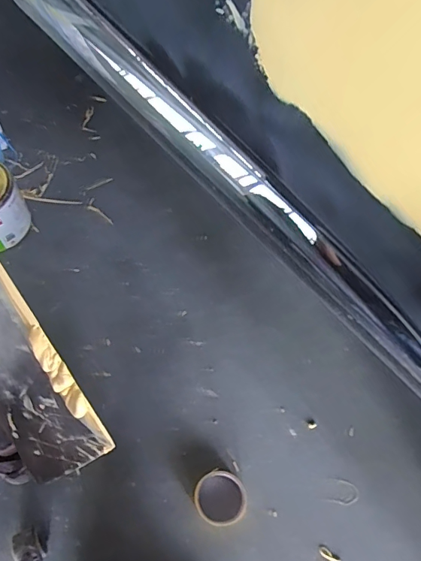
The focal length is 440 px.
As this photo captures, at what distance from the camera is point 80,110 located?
115.6cm

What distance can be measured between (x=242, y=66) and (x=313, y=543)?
73.6cm

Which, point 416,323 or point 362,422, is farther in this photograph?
point 362,422

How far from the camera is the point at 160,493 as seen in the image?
0.754 metres

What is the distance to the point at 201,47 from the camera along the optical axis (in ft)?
1.398

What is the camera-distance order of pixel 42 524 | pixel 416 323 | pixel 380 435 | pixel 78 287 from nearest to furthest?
pixel 416 323 < pixel 42 524 < pixel 380 435 < pixel 78 287

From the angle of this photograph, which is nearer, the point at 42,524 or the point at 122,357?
the point at 42,524

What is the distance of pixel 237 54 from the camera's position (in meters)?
0.392

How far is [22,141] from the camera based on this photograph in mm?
1108

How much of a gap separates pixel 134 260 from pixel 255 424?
42.3 centimetres

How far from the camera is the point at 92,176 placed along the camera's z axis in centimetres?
106.3

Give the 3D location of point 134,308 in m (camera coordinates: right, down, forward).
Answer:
(-0.161, 0.059, 0.909)

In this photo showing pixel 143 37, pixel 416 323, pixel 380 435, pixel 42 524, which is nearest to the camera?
pixel 416 323

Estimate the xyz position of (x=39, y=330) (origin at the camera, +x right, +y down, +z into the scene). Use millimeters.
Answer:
(-98, 29, 240)

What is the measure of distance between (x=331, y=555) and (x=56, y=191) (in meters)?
0.933

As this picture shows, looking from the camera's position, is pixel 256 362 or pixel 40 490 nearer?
pixel 40 490

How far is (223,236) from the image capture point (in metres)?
0.991

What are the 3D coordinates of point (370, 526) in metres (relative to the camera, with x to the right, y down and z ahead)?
(0.260, 0.410, 0.762)

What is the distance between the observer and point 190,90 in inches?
18.90

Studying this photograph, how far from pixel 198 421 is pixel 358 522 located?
1.007ft

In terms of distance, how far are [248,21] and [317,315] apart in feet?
2.197

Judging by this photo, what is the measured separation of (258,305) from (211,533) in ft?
1.443

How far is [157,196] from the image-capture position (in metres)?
1.026
